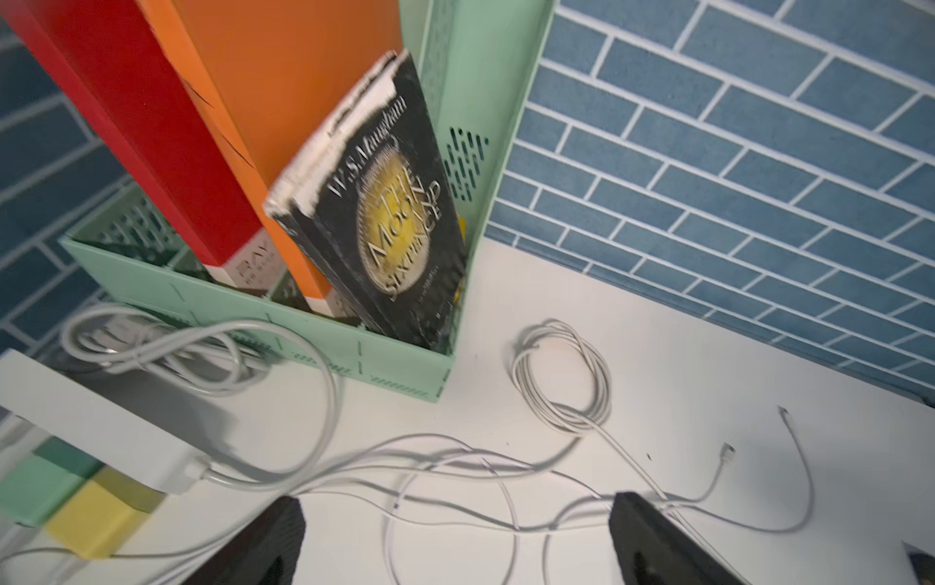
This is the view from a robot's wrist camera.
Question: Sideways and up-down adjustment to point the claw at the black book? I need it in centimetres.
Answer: I'd say 6.7 centimeters to the left and 4.5 centimeters up.

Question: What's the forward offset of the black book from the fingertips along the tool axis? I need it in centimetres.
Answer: About 16.8 centimeters along the axis.

